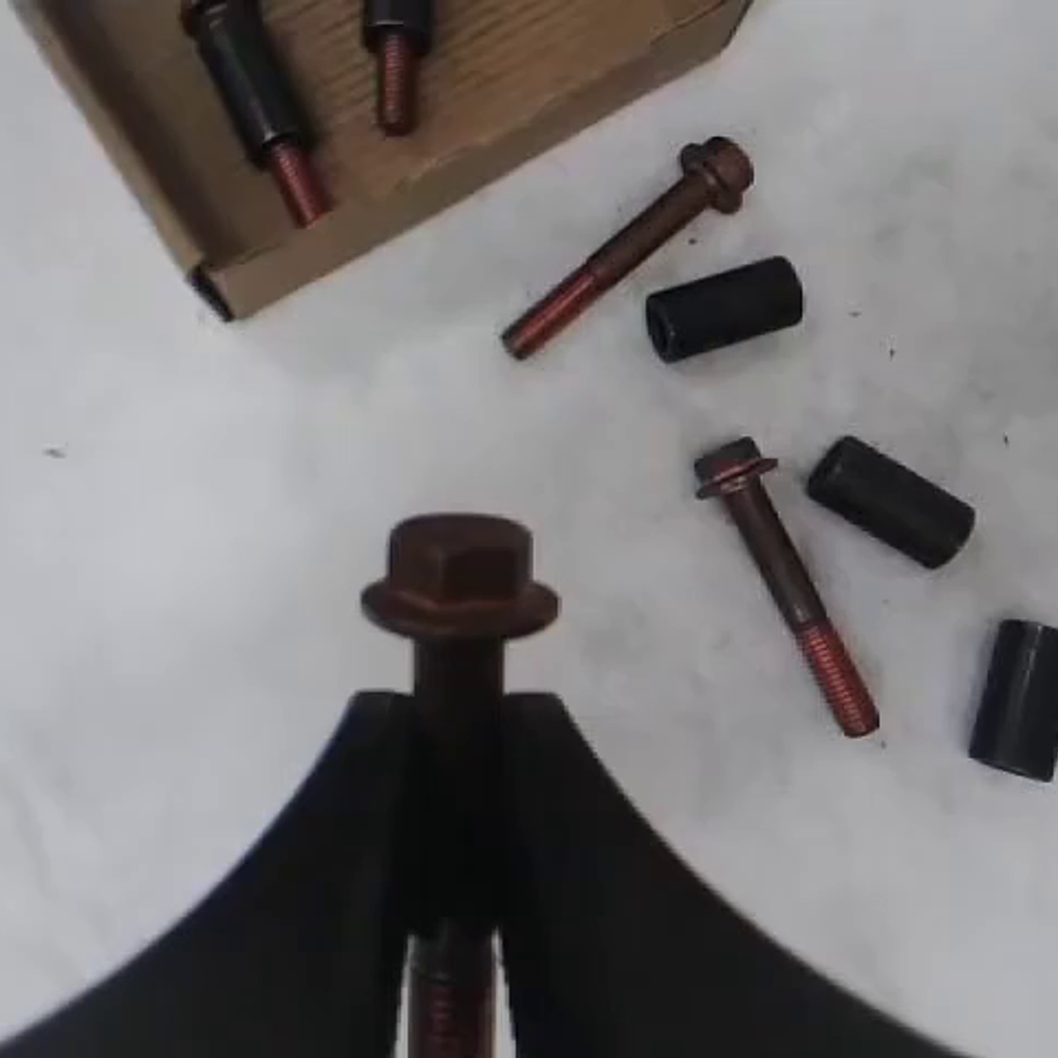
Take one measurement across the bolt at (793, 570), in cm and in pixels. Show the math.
True size ≈ 7.1 cm
Edges: (719, 449), (872, 699)
Size in pixels = sqrt((872 - 719)^2 + (699 - 449)^2) = 293 px
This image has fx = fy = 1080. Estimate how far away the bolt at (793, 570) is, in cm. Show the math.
Distance = focal length * true size / size in pixels = 1080 * 7.1 / 293 = 26.2 cm
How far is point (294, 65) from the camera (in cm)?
27.7
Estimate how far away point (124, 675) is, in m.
0.259
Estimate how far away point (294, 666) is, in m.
0.260
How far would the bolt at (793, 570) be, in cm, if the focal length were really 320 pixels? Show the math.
Distance = focal length * true size / size in pixels = 320 * 7.1 / 293 = 7.8 cm
